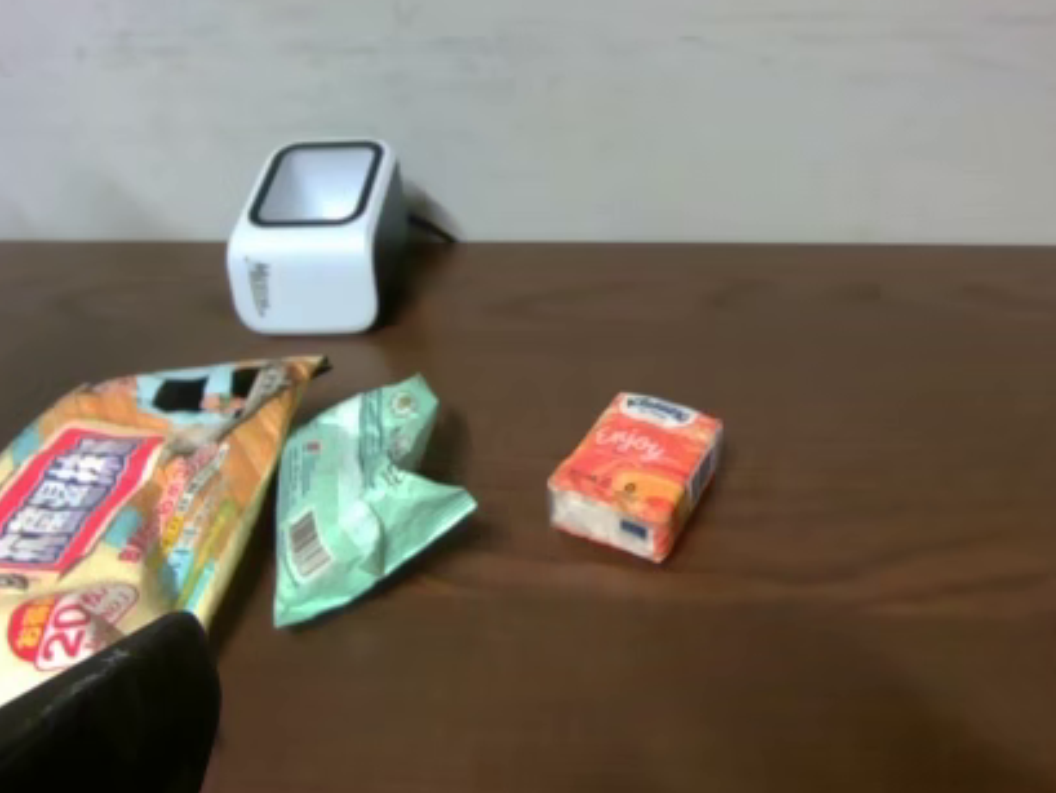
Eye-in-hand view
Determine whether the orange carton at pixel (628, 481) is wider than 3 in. No.
